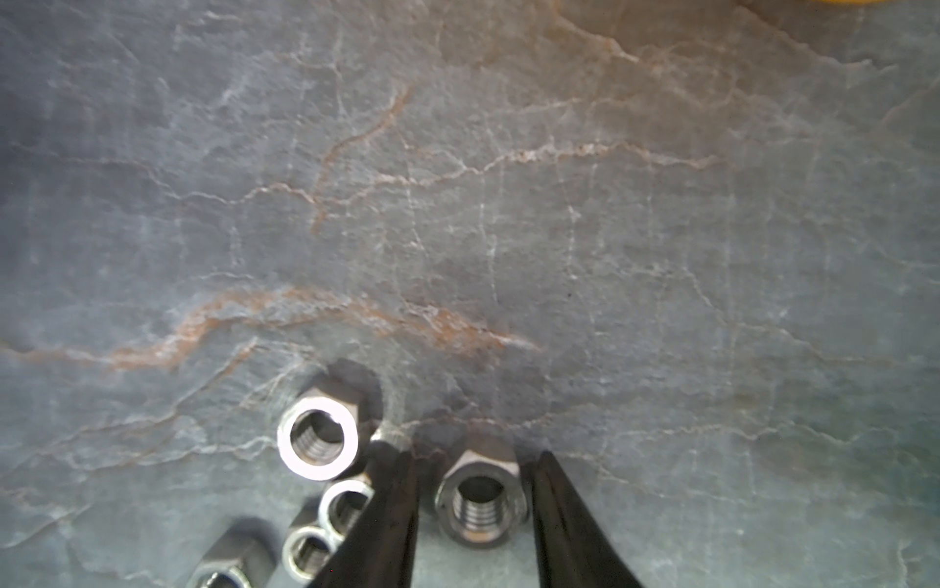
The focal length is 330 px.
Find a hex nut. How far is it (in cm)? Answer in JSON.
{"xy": [324, 427], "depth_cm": 9.4}
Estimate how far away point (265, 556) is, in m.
0.097
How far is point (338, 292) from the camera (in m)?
0.091
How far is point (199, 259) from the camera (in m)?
0.090
